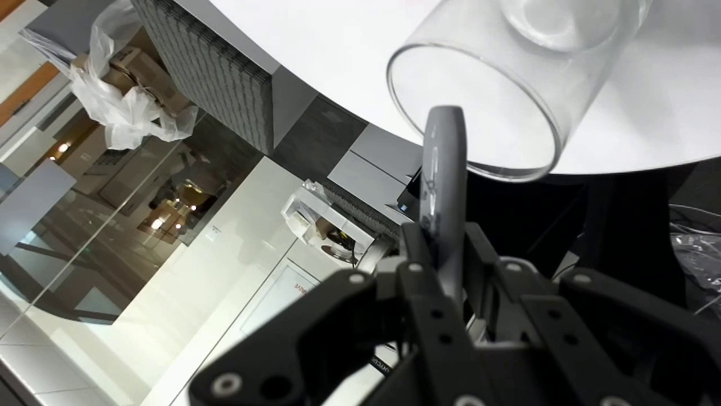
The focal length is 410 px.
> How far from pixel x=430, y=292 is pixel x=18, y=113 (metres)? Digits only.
3.4
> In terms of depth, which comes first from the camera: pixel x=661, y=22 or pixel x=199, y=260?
pixel x=661, y=22
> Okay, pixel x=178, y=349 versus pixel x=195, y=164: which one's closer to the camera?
pixel x=178, y=349
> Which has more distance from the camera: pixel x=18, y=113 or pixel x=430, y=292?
pixel x=18, y=113
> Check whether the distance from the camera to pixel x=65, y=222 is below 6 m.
Yes.
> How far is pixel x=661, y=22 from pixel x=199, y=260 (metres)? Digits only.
4.3
